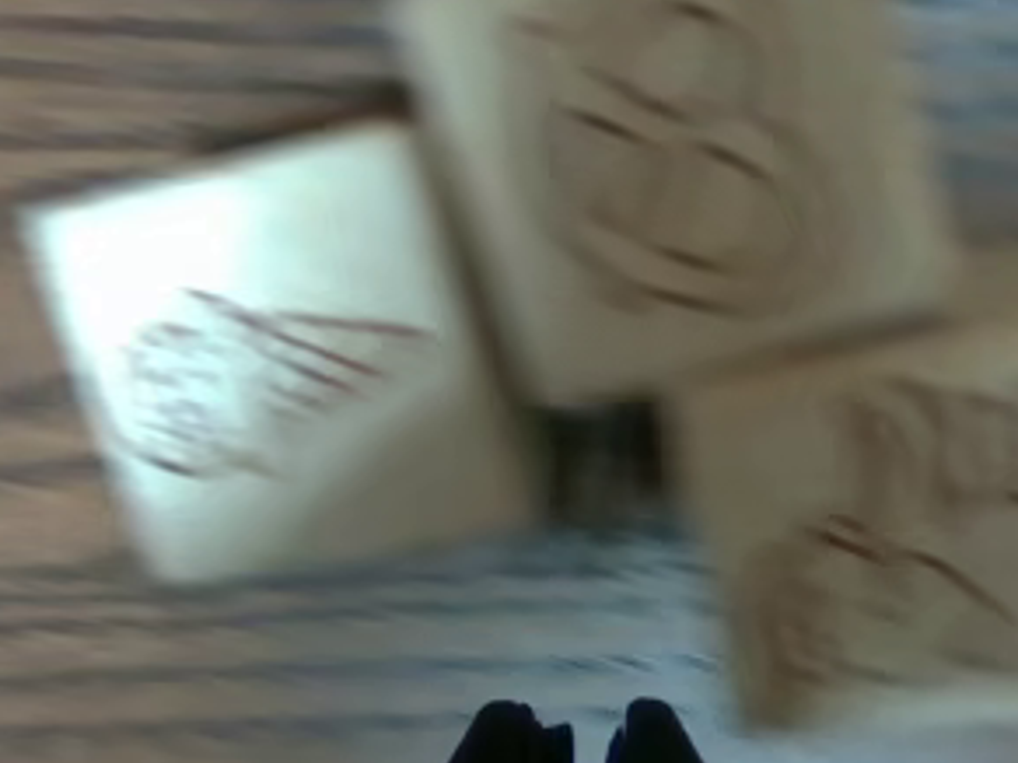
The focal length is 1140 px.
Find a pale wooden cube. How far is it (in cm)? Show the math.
Position in the image: (655, 57)
Opposite edges: (459, 216), (905, 61)
Span in pixels = sqrt((905 - 459)^2 + (216 - 61)^2) = 472 px
Physical span: about 3.0 cm
Distance = focal length * physical span / span in pixels = 1140 * 3.0 / 472 = 7.2 cm
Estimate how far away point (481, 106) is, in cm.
7.5
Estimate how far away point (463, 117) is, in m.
0.076
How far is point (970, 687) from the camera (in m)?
0.081
